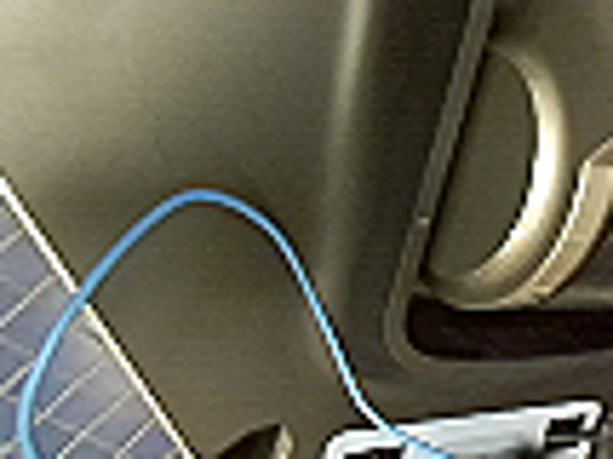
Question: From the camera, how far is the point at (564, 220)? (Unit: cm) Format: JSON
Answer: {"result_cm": 17.9}

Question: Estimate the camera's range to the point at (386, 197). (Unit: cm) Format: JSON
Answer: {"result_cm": 23.7}

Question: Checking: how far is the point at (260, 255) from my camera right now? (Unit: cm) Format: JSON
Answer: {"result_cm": 24.0}

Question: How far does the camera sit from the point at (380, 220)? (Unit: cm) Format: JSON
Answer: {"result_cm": 24.1}

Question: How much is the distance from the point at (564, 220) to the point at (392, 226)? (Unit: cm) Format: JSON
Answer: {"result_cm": 7.8}

